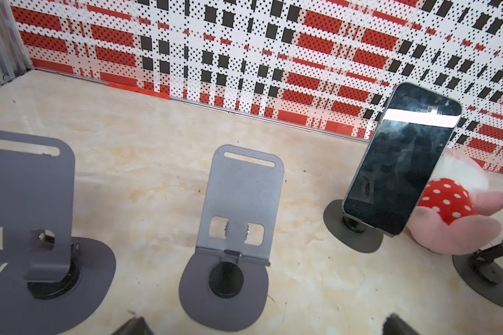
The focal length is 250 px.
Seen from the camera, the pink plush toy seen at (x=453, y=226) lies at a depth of 0.304 m.
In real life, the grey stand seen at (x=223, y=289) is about 0.145 m long.
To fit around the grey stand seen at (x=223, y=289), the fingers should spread 0.057 m.
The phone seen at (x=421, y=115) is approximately 0.071 m in width.
